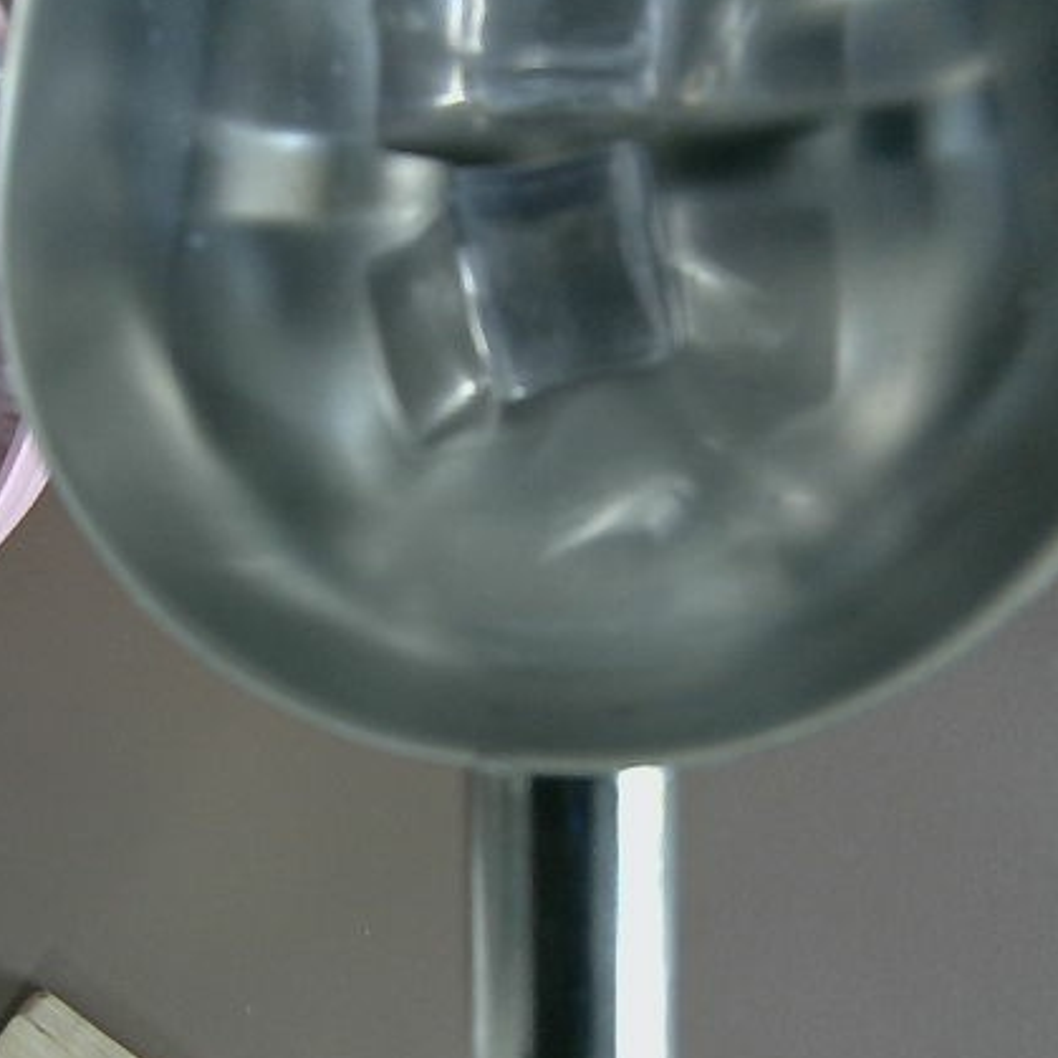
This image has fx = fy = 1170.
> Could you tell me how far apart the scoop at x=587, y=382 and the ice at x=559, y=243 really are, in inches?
0.5 in.
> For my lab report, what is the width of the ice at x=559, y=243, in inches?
0.7 in.
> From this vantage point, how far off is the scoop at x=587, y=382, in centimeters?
11.3 cm.
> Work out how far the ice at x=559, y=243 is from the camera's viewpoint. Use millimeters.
110 mm.
